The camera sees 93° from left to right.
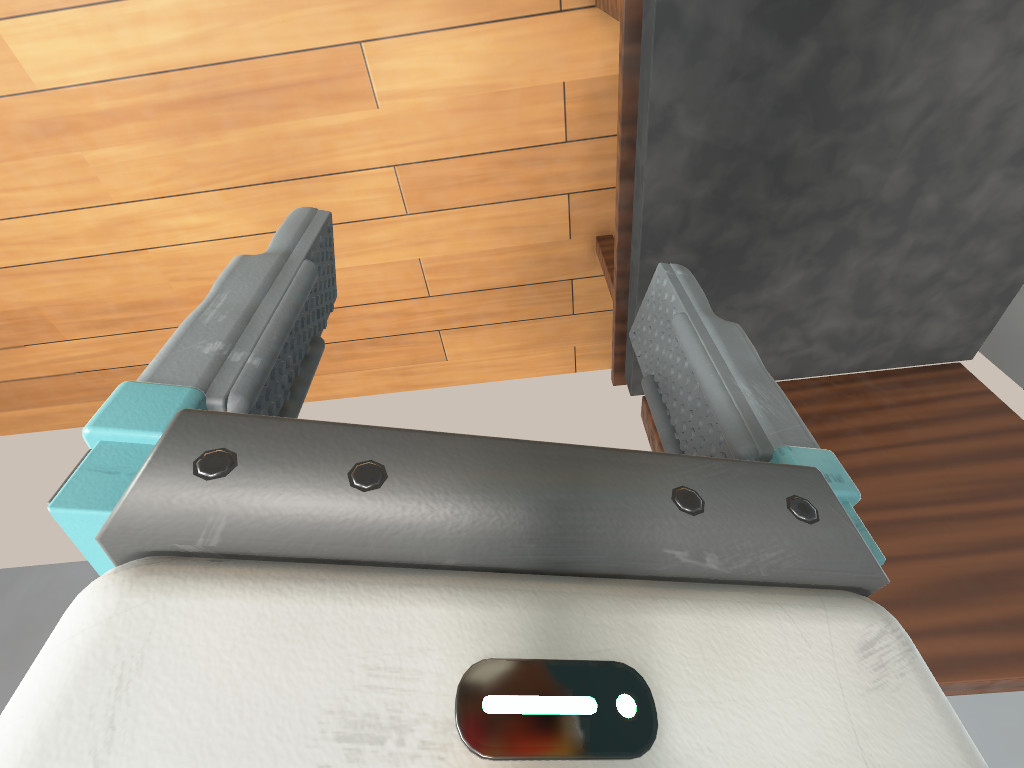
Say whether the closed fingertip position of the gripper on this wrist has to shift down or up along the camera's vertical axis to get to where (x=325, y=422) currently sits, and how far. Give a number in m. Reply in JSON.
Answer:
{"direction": "down", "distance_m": 0.037}

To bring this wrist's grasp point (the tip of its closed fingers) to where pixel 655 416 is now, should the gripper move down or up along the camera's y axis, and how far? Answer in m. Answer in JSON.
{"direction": "down", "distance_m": 0.041}

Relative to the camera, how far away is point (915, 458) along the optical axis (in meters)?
0.683

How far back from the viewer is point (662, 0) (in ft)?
1.552

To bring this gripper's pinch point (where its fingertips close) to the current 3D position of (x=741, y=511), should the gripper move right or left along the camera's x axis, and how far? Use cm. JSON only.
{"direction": "right", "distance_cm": 3.7}

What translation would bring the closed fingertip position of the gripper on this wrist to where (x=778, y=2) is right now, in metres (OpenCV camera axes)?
(0.265, -0.340, 0.327)

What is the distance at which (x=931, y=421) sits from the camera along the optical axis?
725mm

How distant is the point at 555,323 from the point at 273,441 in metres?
1.296

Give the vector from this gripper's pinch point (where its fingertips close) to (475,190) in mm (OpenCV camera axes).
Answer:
(-76, -399, 937)

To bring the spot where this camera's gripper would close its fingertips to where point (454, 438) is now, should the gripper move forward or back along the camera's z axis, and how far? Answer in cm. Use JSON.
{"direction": "back", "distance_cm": 8.2}

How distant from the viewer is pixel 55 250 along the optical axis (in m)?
1.151

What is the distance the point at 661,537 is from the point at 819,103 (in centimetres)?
66.1

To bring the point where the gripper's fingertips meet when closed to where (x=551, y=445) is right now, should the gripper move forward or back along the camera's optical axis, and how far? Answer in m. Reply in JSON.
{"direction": "back", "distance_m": 0.079}

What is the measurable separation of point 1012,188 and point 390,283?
1125 millimetres

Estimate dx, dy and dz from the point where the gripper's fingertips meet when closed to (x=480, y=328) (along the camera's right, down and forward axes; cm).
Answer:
(-8.2, -12.0, 119.2)

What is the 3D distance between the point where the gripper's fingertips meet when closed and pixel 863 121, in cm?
62.7

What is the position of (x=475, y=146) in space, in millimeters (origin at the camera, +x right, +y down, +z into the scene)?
(-77, -499, 1025)

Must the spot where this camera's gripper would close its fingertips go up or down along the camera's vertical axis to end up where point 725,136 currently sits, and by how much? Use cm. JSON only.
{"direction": "up", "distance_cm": 25.1}

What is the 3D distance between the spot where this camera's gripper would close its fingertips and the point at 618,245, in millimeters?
595

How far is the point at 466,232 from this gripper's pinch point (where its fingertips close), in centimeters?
105.9
